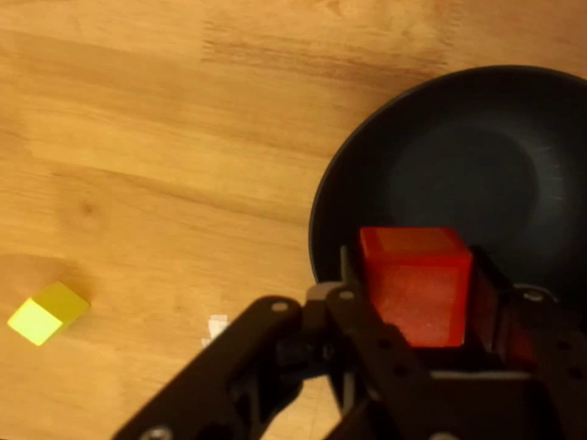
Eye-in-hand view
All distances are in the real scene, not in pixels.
Point (30, 94) and point (559, 179) are 12.7 inches apart.
The image puts point (30, 94) at a depth of 11.5 inches.
The image puts point (559, 179) at a depth of 9.6 inches.
From the camera's viewpoint, the farther of point (443, 271) and point (277, 49) is point (277, 49).
